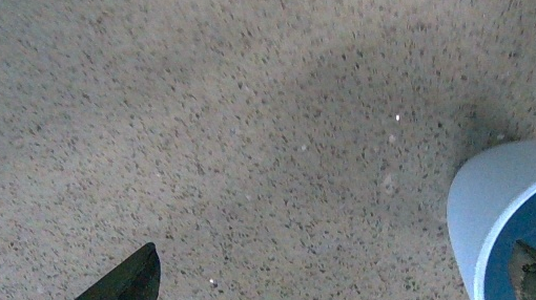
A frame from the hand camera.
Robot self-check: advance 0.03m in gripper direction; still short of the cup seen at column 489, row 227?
No

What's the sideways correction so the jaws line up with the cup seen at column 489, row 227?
0.05m right

